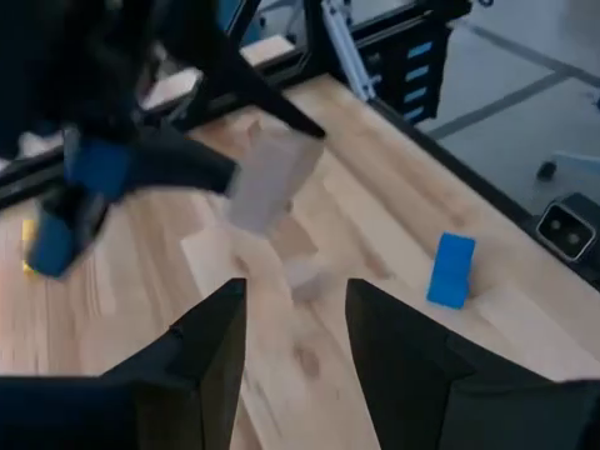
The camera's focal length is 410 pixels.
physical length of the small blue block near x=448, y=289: 6.5 cm
